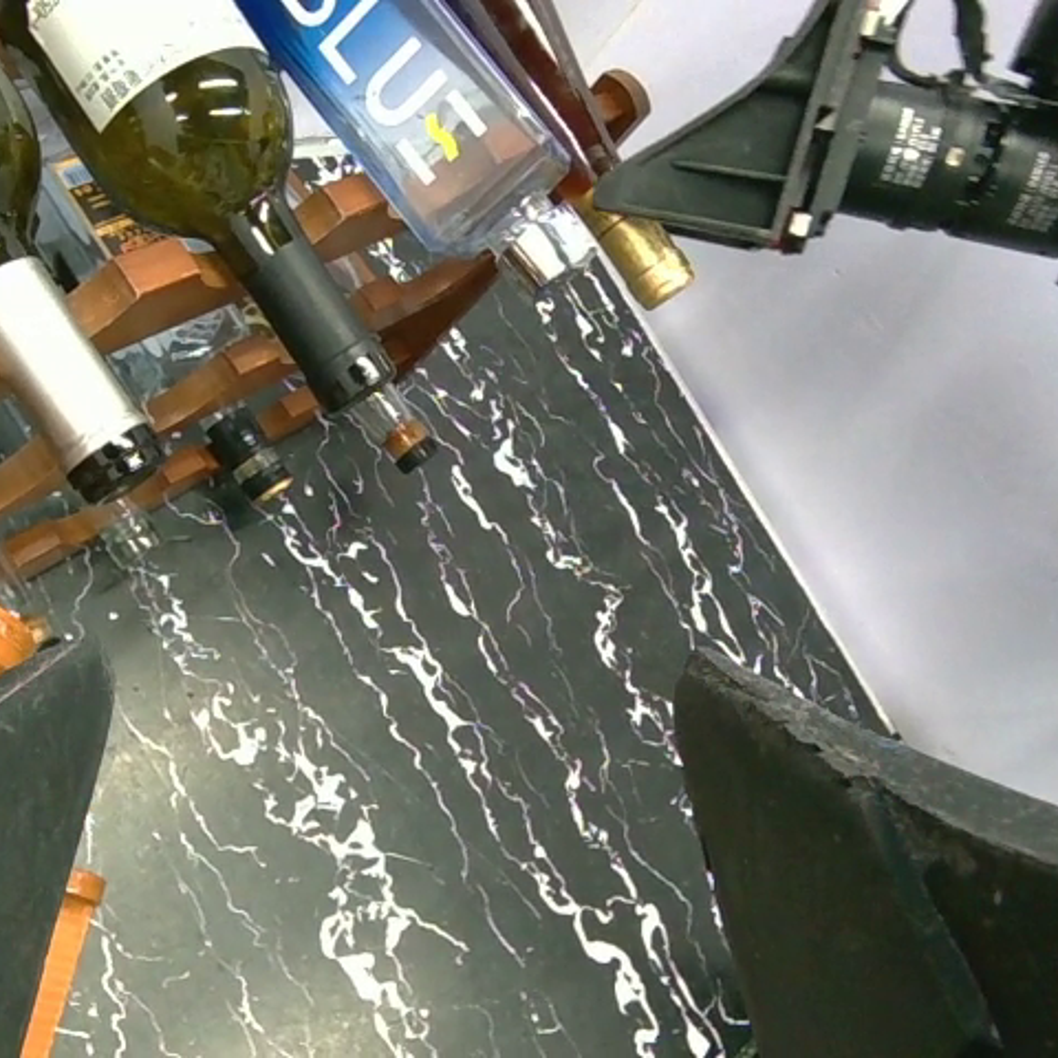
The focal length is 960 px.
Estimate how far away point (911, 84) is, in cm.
38.4
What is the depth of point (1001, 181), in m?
0.381
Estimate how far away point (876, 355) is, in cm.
77.5
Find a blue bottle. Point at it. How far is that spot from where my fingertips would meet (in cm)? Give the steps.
Where the fingertips would meet: at (383, 652), depth ≈ 14.9 cm
Blue bottle: at (419, 104), depth ≈ 34.5 cm
Forward = object depth - fingertip depth = 34.5 - 14.9 = 19.6 cm
Right of the fingertips ≈ 1.0 cm
Down from the fingertips ≈ -17.5 cm
Distance = √(forward² + right² + down²) = √(19.6² + 1.0² + (-17.5)²) = 26.3 cm
